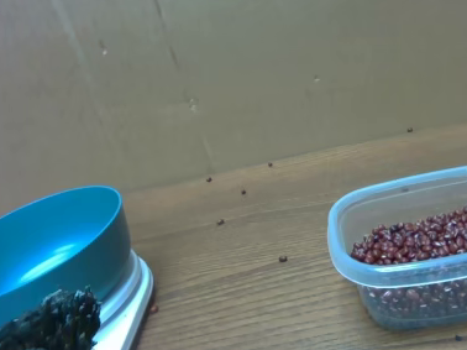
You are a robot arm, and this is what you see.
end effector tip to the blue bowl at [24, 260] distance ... 42.7 cm
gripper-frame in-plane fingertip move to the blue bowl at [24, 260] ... 28.1 cm to the left, then 18.8 cm down
